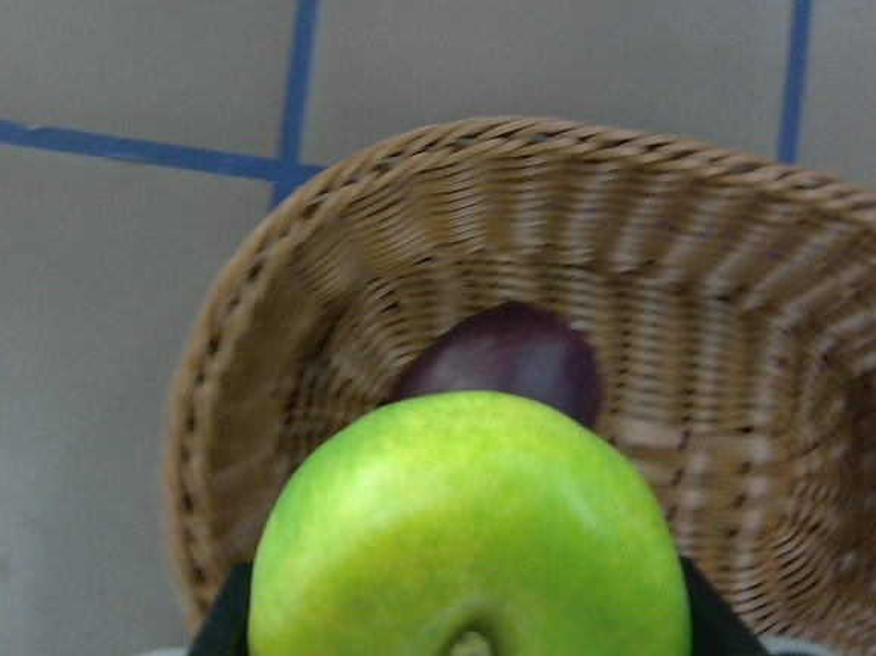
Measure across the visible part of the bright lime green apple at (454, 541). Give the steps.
True size ≈ 7.5 cm
Endpoints: (261, 541), (672, 541)
Size in pixels = 672 - 261 = 411 px
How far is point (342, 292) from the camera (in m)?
0.291
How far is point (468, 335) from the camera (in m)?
0.268
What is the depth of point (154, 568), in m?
0.300
